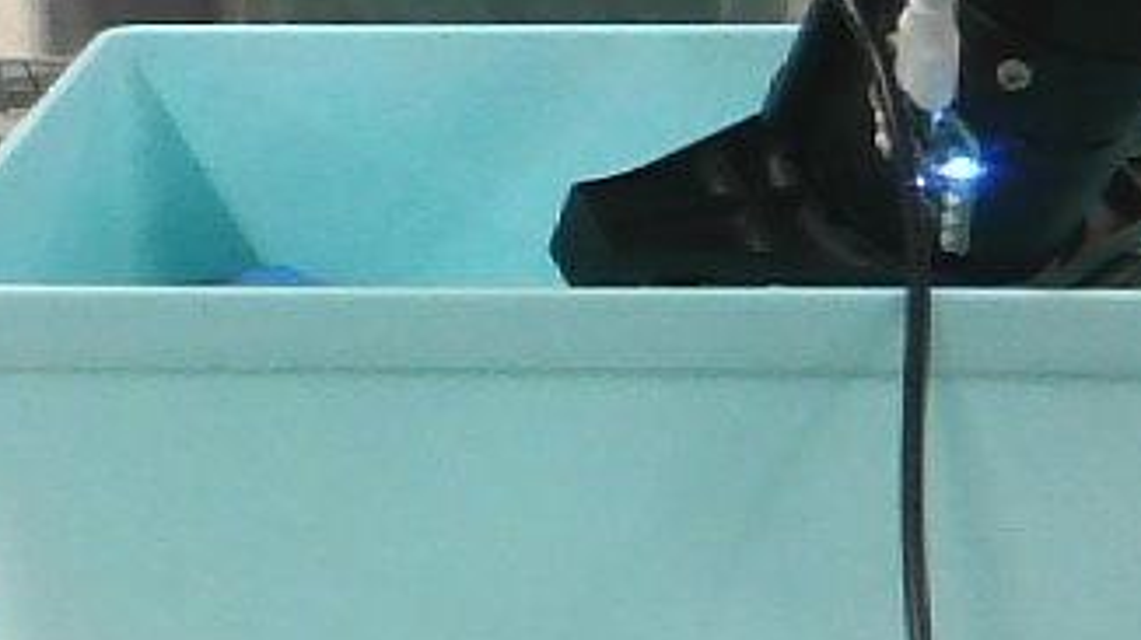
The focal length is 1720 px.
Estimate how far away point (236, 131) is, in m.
0.50
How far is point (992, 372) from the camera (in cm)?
27.7
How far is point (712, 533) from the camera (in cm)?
29.3
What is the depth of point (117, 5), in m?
0.72
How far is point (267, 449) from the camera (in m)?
0.29
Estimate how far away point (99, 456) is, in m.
0.29
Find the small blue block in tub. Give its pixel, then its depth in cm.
(260, 271), 51.4 cm
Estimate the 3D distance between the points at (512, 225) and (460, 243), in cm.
1.6
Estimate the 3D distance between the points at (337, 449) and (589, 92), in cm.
23.8
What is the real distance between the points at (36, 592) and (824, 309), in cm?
14.1
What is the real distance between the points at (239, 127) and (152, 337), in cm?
23.8
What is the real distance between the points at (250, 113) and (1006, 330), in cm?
27.6
